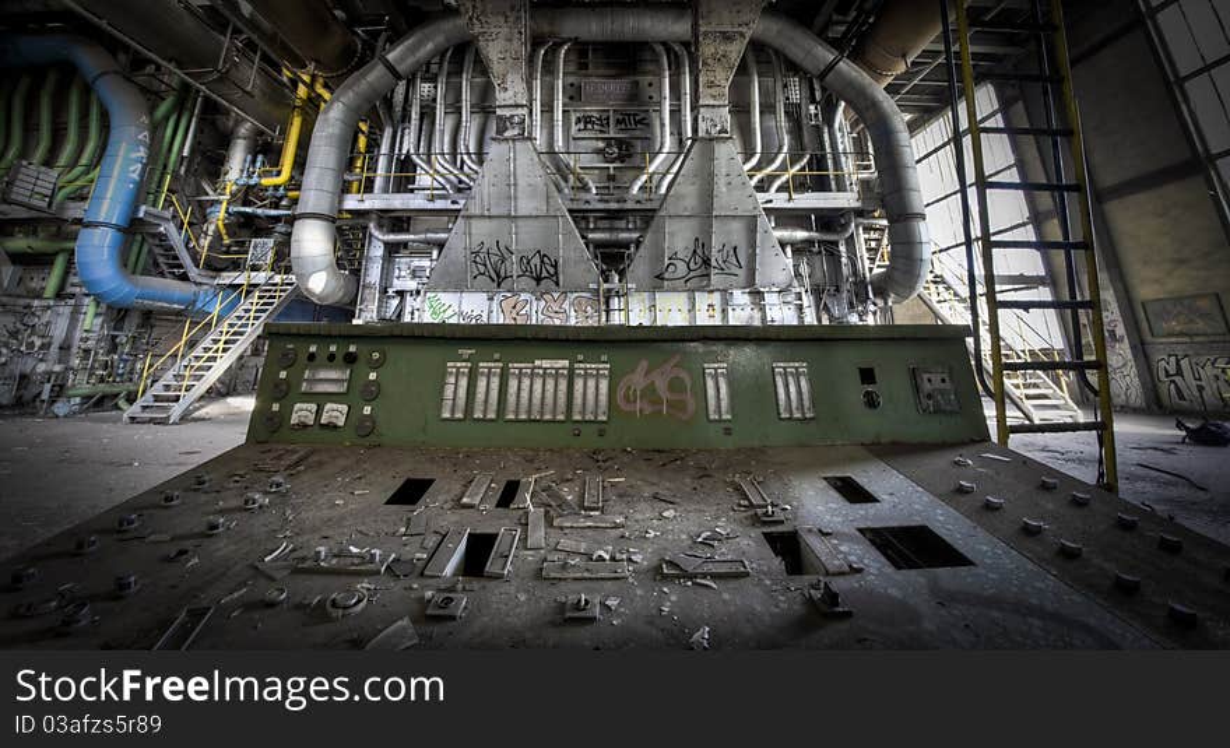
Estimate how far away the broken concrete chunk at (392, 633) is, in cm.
104.6
